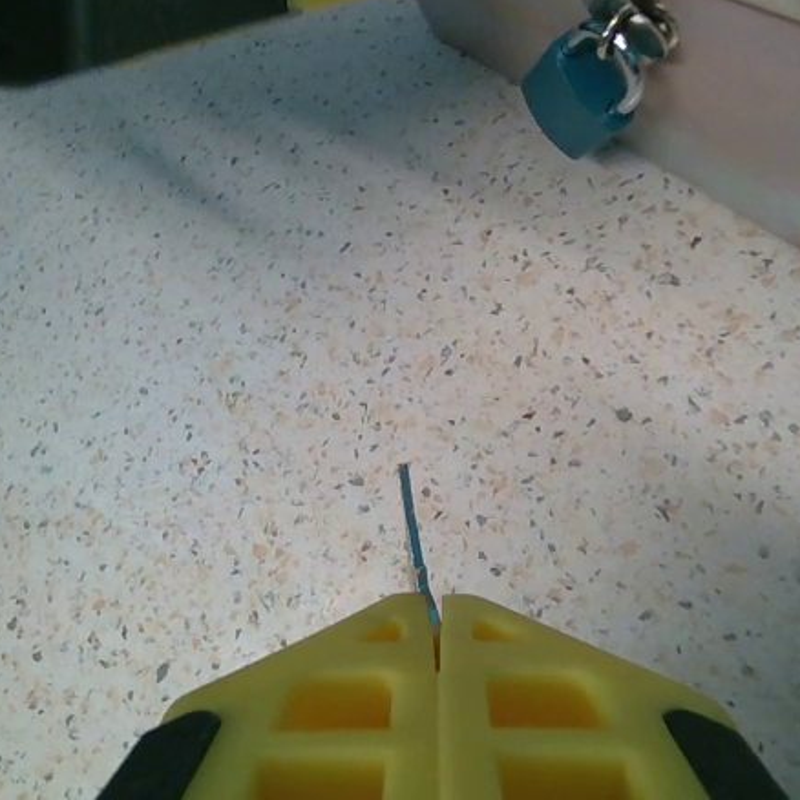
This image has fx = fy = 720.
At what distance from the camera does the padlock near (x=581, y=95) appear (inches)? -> 6.2 inches
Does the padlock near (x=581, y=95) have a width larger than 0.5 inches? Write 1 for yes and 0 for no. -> 1
